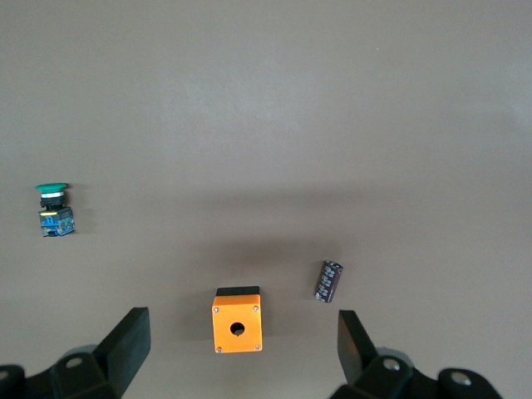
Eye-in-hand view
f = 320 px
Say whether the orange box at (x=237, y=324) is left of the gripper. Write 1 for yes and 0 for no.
1
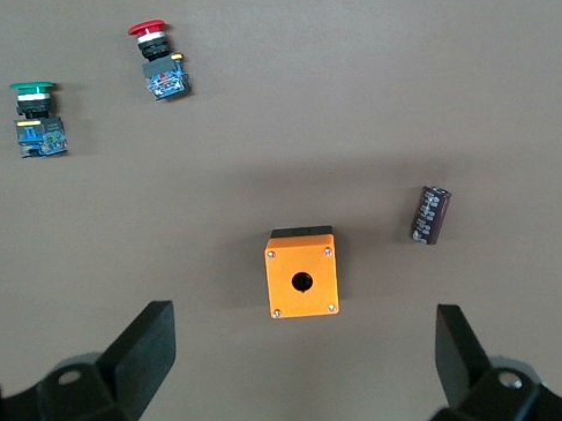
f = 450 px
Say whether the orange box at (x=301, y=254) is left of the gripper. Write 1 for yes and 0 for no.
1
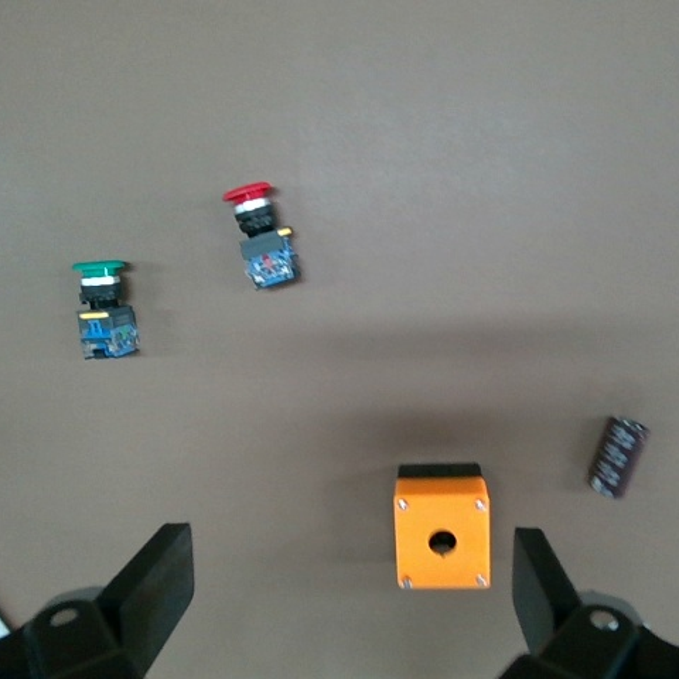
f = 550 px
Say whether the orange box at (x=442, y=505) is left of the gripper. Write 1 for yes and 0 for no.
0
